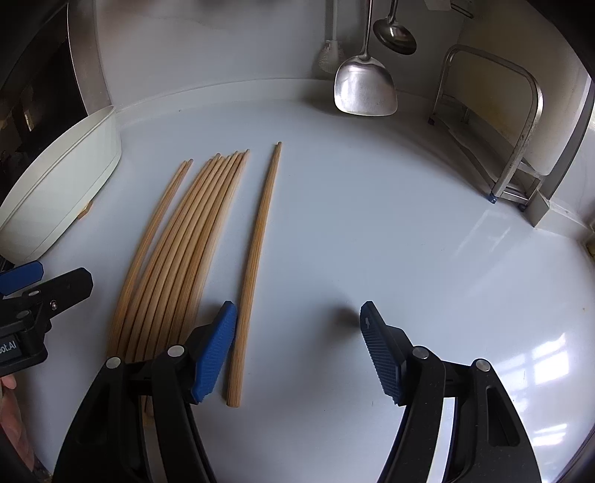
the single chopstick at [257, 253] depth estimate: 0.14 meters
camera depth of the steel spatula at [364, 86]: 0.24 meters
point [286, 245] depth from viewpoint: 0.15 meters
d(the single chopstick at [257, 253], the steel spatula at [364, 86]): 0.28 meters
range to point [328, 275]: 0.14 meters
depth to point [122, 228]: 0.16 meters
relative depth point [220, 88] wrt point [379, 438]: 0.23 meters
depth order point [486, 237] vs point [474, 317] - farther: Point [486, 237]
